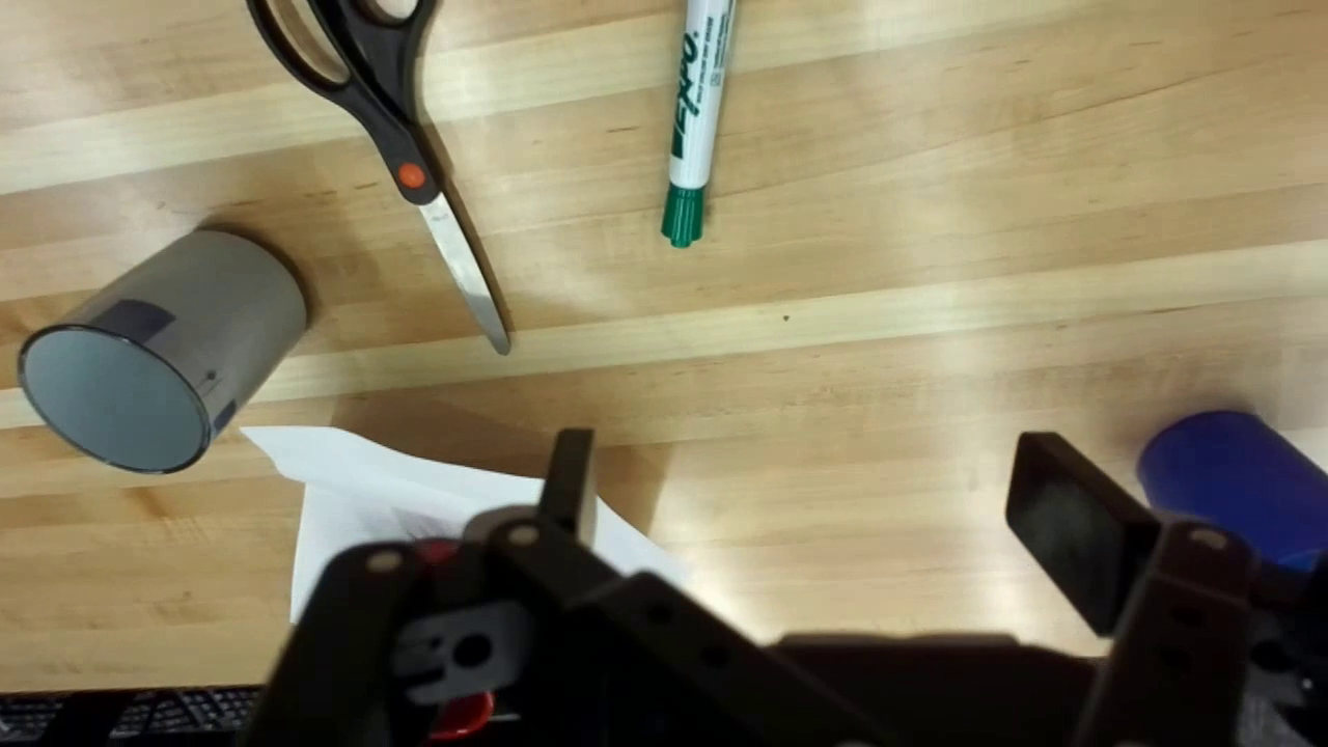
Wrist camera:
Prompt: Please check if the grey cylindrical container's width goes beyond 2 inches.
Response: Yes.

